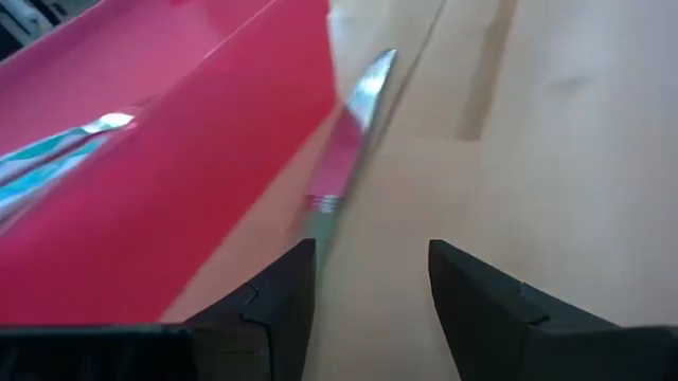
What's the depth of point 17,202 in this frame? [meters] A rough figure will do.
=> 0.11 meters.
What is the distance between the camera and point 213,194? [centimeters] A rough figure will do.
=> 13 centimeters.
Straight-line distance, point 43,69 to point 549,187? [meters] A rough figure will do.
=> 0.24 meters.
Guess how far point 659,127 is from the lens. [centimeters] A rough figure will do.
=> 13 centimeters.
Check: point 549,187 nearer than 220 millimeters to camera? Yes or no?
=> Yes.
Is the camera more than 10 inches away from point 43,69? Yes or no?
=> No.
